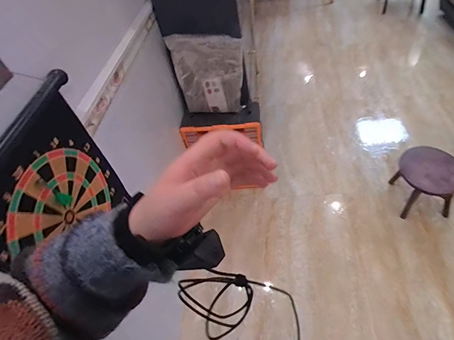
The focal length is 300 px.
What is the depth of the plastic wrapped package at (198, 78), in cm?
131.9
